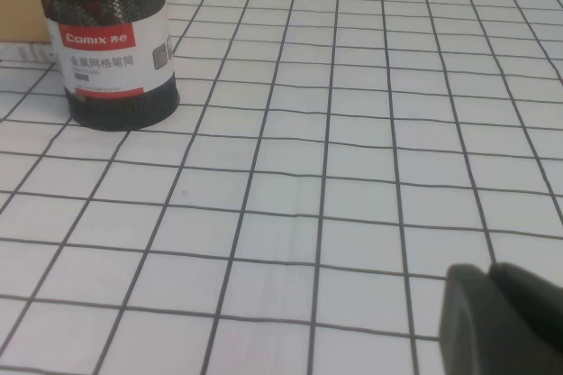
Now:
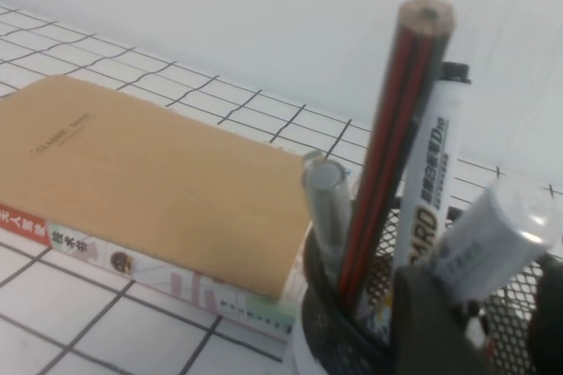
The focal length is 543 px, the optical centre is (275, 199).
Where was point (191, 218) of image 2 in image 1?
[24, 19]
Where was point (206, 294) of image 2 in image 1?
[40, 53]
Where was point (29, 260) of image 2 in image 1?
out of view
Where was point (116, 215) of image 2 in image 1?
out of view
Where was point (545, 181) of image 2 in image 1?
out of view
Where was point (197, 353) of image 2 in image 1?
[41, 79]
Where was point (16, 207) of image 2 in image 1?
out of view
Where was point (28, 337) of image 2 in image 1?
out of view
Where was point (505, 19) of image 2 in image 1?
out of view
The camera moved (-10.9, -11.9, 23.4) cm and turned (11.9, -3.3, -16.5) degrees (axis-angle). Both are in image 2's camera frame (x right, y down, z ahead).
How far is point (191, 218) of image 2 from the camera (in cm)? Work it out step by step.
Same point in image 1: (24, 19)
Lens distortion: small
With the camera's turn undone = (24, 19) rotated by (-11.9, 3.3, 16.5) degrees = (114, 85)
Parallax in y = 85 - 218 = -133 px
Pixels from centre = 85 - 199 = -114 px
Depth = (focal length * move down - pixels from centre * move ahead) / parallax = (543 * (-11.9) - (-114) * 23.4) / (-133) = (-6461.7 - (-2667.6)) / (-133) = -3794.1 / (-133) = 28.5 cm
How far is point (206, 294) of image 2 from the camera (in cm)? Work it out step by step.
Same point in image 1: (40, 53)
Lens distortion: small
With the camera's turn undone = (40, 53) rotated by (-11.9, 3.3, 16.5) degrees = (117, 118)
Parallax in y = 118 - 294 = -176 px
Pixels from centre = 118 - 199 = -81 px
Depth = (focal length * move down - pixels from centre * move ahead) / parallax = (543 * (-11.9) - (-81) * 23.4) / (-176) = (-6461.7 - (-1895.4)) / (-176) = -4566.3 / (-176) = 25.9 cm
